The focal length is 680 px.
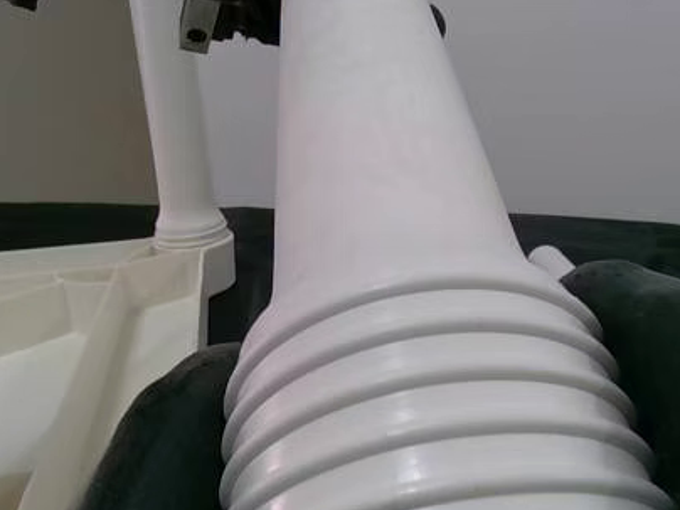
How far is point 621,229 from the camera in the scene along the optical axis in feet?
1.895

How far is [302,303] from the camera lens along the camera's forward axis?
6.8 cm

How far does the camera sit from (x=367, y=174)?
0.286 feet

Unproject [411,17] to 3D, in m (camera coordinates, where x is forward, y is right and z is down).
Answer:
(0.134, 0.014, -0.046)

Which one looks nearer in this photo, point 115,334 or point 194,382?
point 194,382

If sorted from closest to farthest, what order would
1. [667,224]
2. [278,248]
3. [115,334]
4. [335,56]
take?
[278,248] → [335,56] → [115,334] → [667,224]

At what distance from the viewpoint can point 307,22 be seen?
0.464 feet

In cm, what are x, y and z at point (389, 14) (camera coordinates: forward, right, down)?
(13.3, 1.0, -4.6)

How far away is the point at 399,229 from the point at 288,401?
0.023 meters

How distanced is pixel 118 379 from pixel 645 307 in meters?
0.307

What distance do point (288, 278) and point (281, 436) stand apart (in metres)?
0.022

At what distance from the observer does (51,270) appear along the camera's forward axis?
1.333 feet

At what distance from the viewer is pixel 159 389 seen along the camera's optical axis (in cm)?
7.4

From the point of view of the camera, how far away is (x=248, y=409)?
66mm

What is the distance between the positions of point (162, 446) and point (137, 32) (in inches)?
15.81

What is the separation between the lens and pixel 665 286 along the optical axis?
0.071 m

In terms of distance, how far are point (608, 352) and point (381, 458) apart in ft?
0.087

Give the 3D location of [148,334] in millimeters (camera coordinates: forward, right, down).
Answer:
(385, -107, 45)

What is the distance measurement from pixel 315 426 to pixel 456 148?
50 millimetres

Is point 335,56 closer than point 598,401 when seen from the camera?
No

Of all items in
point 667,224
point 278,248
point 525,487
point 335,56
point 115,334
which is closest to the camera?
point 525,487

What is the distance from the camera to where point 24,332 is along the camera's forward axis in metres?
0.378

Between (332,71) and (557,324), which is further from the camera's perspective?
(332,71)
